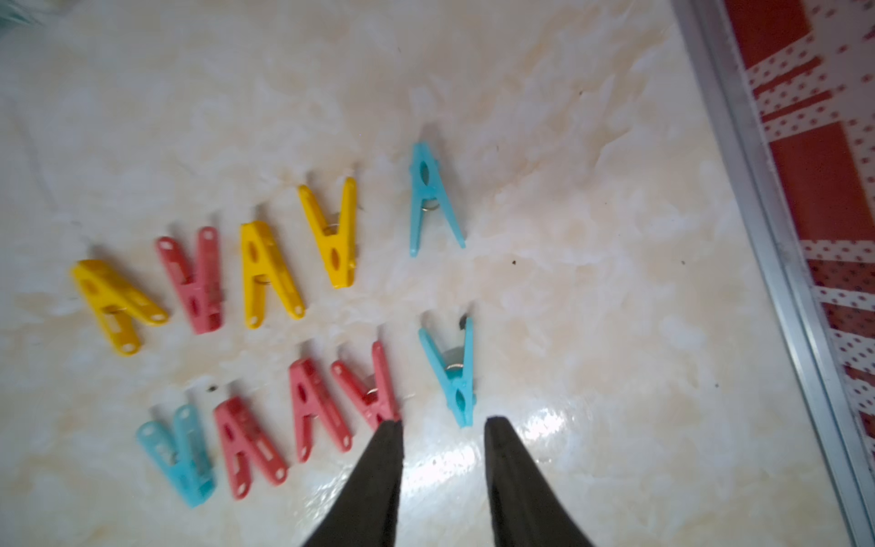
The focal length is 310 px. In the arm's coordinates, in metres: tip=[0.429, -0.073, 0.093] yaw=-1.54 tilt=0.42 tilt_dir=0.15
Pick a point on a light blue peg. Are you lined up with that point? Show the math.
Light blue peg: pixel (452, 374)
Spot straight below the gripper: (448, 359)
Offset right in the image ≈ 0.003 m
Offset up in the image ≈ -0.006 m
Image right, in the arm's axes = (cos(yaw), sin(yaw)) = (cos(-1.54), sin(-1.54)) = (0.031, -1.000)
Image up, in the arm's axes = (-sin(yaw), cos(yaw)) = (1.000, 0.031)
Move = offset right × image right + offset up × image up = 0.003 × (0.031, -1.000) + (-0.006) × (1.000, 0.031) = (-0.006, -0.003) m
Target = tip + move = (0.429, -0.073) + (-0.006, -0.003) = (0.423, -0.076) m
Distance to move = √((-0.006)² + (-0.003)²) = 0.007 m
Lined up (within 0.02 m)? 0.007 < 0.02, so yes
